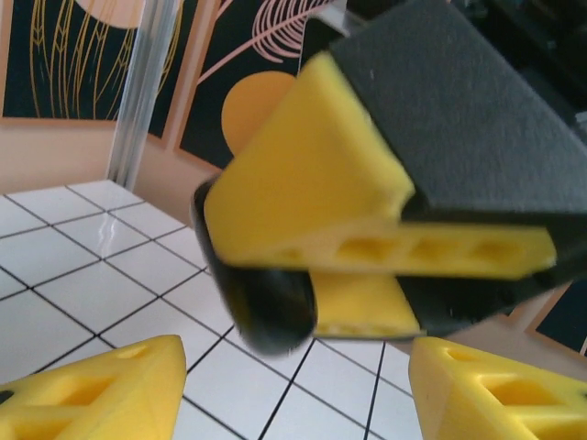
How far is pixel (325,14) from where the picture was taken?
Its depth is about 0.141 m.

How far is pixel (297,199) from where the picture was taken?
Its depth is about 0.062 m.

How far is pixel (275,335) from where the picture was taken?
Its depth is about 0.080 m.

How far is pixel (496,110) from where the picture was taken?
Its depth is about 0.060 m.

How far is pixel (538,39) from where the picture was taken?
Its depth is about 0.080 m.

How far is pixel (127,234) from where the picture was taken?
Its depth is about 0.571 m.

